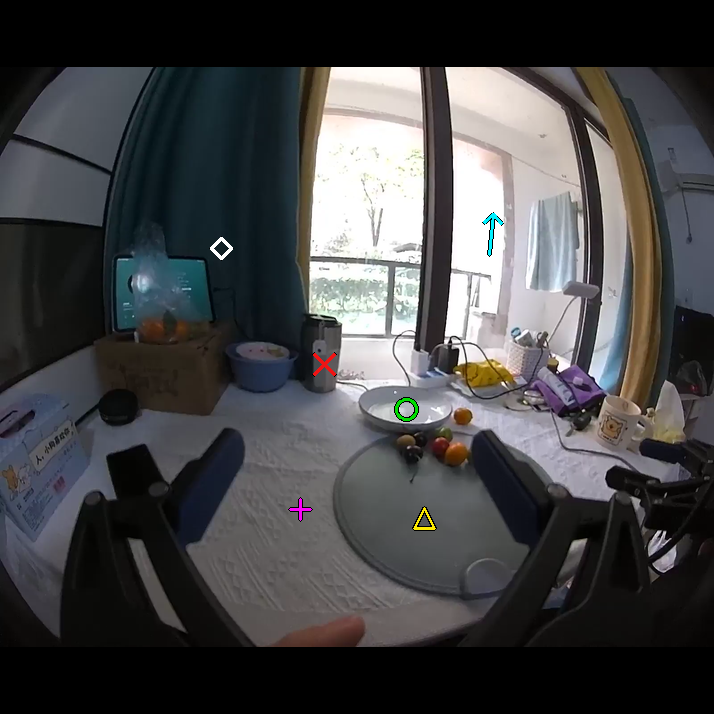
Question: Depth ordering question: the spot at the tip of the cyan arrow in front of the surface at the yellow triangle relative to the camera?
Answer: no

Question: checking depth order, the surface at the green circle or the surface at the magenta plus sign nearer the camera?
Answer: surface at the magenta plus sign

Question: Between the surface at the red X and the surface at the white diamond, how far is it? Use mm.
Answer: 382

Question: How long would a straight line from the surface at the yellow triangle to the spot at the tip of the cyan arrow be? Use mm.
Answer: 2454

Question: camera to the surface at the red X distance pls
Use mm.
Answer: 571

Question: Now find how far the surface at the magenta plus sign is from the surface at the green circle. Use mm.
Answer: 314

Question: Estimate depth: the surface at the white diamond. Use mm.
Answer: 572

